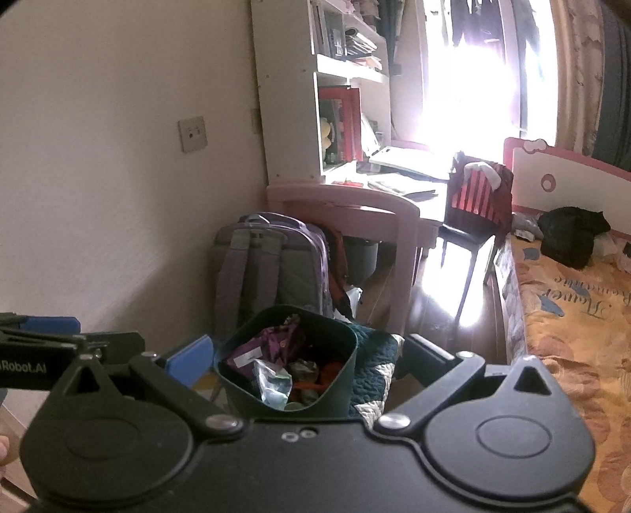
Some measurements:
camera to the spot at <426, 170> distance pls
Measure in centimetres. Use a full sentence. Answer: From the viewpoint of this photo, the spot at <426, 170> is 112.5 cm away.
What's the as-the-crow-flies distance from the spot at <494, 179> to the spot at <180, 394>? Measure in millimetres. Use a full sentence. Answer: A straight line from the spot at <494, 179> to the spot at <180, 394> would be 1752 mm long.
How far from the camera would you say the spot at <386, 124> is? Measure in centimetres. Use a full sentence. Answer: In camera coordinates, the spot at <386, 124> has a depth of 162.7 cm.
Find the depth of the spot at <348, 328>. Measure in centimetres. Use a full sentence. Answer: Relative to the camera, the spot at <348, 328> sits at a depth of 53.2 cm.
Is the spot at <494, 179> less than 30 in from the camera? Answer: no
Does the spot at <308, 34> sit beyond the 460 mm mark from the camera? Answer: yes
